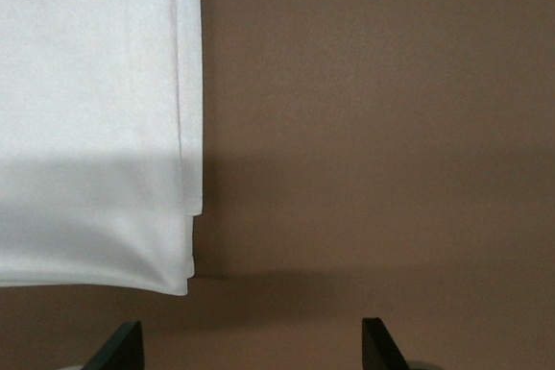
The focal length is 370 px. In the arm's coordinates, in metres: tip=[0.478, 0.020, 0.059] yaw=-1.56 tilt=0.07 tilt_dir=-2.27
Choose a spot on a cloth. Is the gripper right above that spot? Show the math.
Cloth: pixel (86, 107)
Where the gripper would land: (253, 267)
Gap right in the picture ≈ -0.087 m
Gap up in the picture ≈ 0.097 m
Picture right, in the arm's axes = (cos(yaw), sin(yaw)) = (cos(-1.56), sin(-1.56)) = (0.011, -1.000)
Picture up, in the arm's axes = (-sin(yaw), cos(yaw)) = (1.000, 0.011)
Move = gap right · picture right + gap up · picture up = -0.087 · (0.011, -1.000) + 0.097 · (1.000, 0.011) = (0.096, 0.088) m
Target = tip + move = (0.478, 0.020) + (0.096, 0.088) = (0.574, 0.108) m
Distance to move = √(0.096² + 0.088²) = 0.130 m
Lined up (within 0.02 m)? 0.130 ≥ 0.02, so no
